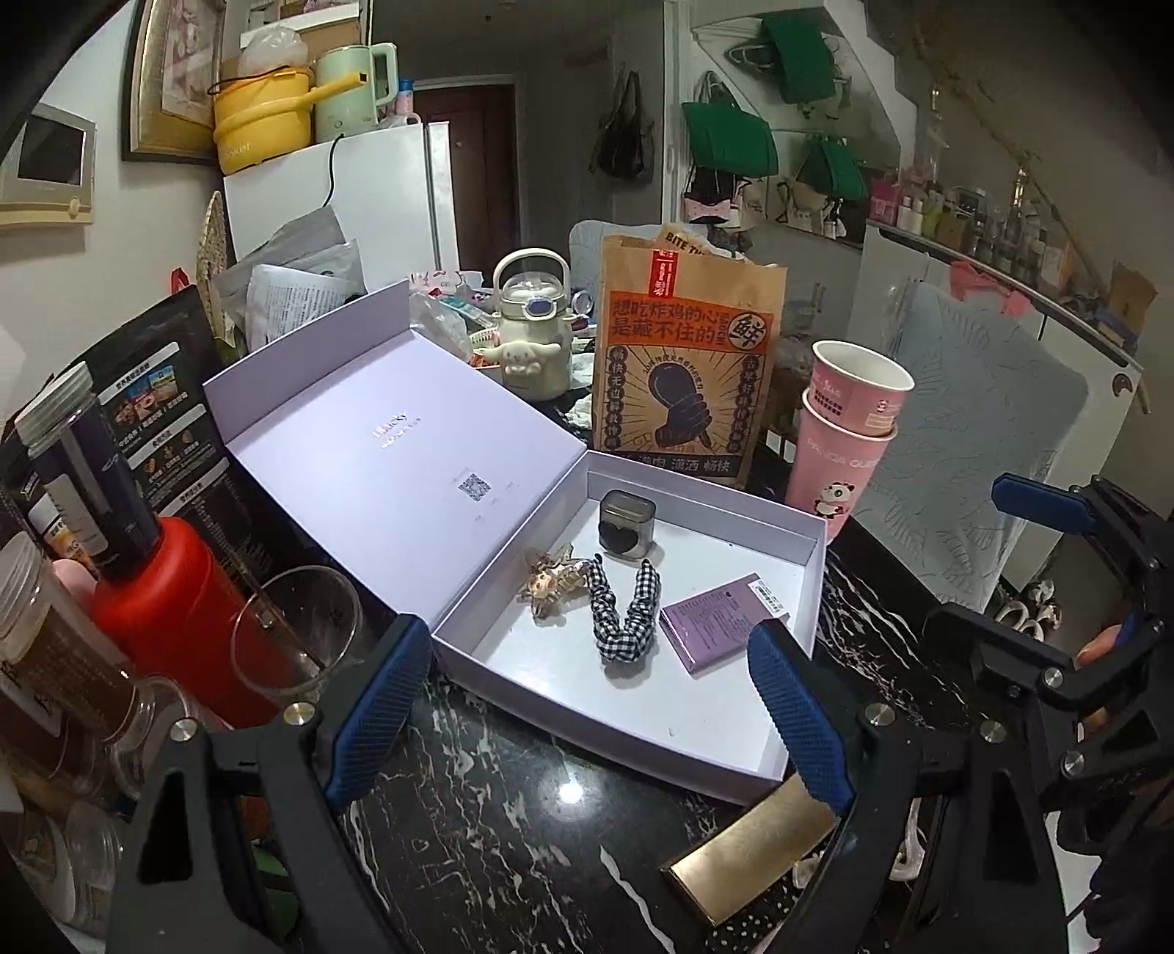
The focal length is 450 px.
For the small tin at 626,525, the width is 44 mm.
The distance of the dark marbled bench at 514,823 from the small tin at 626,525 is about 234 mm.
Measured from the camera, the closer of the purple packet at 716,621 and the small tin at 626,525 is the purple packet.
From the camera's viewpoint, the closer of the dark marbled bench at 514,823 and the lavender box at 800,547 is the dark marbled bench.
